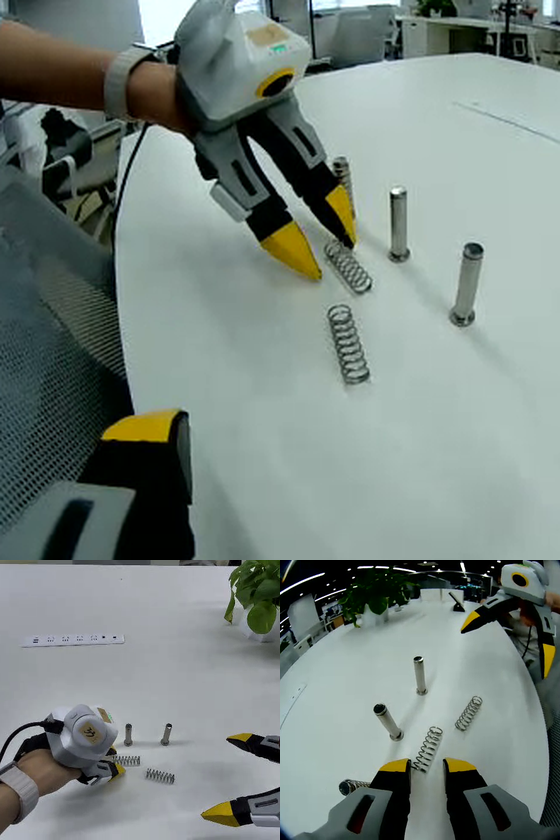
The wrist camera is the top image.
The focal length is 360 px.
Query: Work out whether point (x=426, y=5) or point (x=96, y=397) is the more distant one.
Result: Seen from the camera, of point (x=426, y=5) and point (x=96, y=397) the further one is point (x=426, y=5).
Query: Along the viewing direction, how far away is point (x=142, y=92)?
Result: From where the picture was taken, point (x=142, y=92) is about 22.8 cm away.
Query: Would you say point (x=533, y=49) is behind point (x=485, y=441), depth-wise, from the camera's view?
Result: Yes
